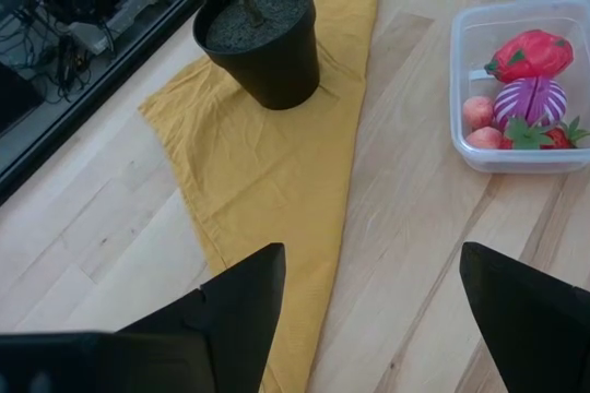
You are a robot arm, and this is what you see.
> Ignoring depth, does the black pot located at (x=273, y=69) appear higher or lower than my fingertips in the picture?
Higher.
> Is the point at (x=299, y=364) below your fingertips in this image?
Yes.
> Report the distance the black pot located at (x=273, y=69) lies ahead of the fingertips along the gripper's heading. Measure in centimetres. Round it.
26 cm.
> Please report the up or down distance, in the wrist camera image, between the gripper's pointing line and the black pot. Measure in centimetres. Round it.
6 cm up.
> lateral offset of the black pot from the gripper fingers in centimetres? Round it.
8 cm left.
